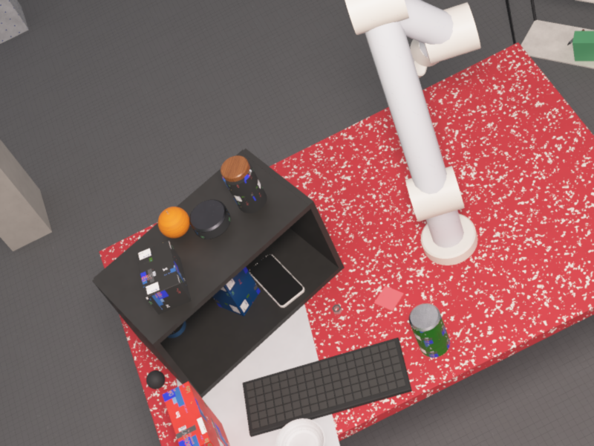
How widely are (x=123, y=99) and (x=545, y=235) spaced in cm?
233.0

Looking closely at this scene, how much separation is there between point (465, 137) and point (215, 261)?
727 mm

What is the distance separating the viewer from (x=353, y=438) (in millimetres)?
3167

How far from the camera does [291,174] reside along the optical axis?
106.91 inches

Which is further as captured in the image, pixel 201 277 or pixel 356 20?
pixel 201 277

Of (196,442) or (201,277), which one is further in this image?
(201,277)

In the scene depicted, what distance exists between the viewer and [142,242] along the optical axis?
2.37 m

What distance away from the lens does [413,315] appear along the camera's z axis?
7.325 ft

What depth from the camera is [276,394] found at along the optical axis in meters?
2.34

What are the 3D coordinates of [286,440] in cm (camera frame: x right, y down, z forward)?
(-2.3, 45.6, 228.0)

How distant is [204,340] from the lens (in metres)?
2.48

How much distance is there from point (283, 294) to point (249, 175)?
14.07 inches

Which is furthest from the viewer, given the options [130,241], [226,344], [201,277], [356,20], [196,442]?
[130,241]

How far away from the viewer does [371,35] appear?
2027 mm

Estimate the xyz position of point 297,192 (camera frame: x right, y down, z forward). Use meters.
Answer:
(0.001, -0.064, 2.327)

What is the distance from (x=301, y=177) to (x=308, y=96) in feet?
4.49

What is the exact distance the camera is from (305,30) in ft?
13.89
